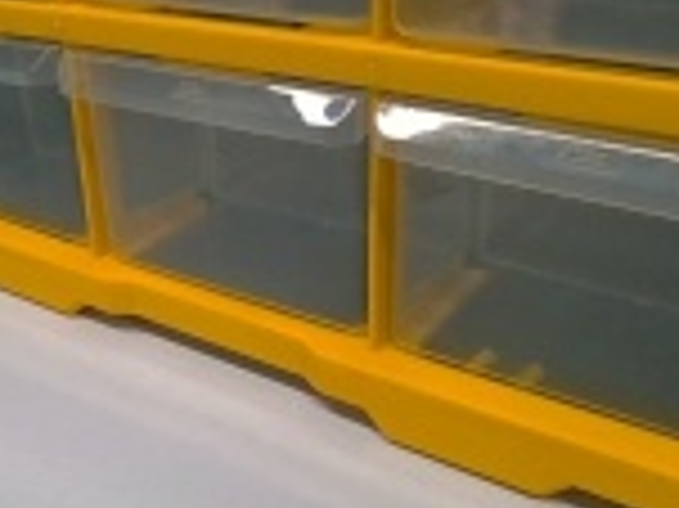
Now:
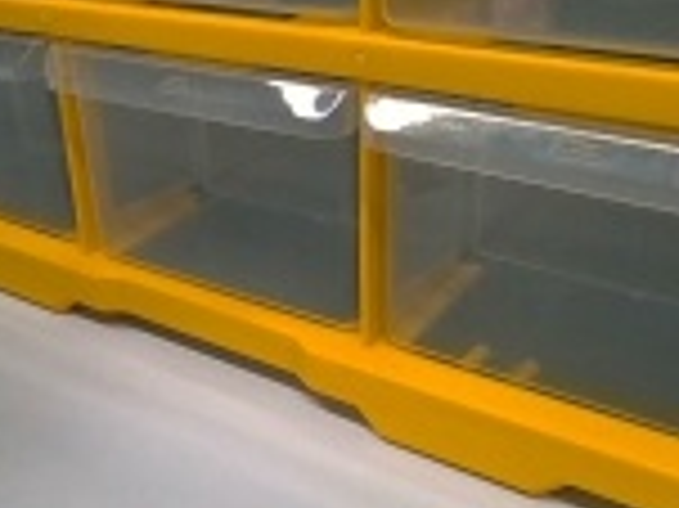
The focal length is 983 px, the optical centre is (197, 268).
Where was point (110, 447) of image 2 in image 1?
[119, 448]
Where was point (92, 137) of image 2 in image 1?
[102, 142]
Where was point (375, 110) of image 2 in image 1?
[386, 118]
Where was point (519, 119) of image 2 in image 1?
[526, 126]
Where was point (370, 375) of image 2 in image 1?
[379, 379]
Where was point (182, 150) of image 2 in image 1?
[192, 155]
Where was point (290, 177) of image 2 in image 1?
[298, 183]
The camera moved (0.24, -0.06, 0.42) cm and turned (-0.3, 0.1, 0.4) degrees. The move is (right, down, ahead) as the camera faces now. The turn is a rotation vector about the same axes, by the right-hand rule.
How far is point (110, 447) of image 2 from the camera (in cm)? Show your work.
In image 1: (119, 448)
Lens distortion: small
Without the rotation = (119, 448) rotated by (0.3, -0.1, -0.4) degrees = (119, 443)
Parallax in x = 119 − 110 = 9 px, too small to triangulate
Estimated depth ≈ 30.2 cm
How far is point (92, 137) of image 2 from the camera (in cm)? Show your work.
In image 1: (102, 142)
Lens distortion: small
Without the rotation = (102, 142) rotated by (0.3, -0.1, -0.4) degrees = (99, 137)
Parallax in x = 99 − 92 = 7 px, too small to triangulate
Estimated depth ≈ 34.1 cm
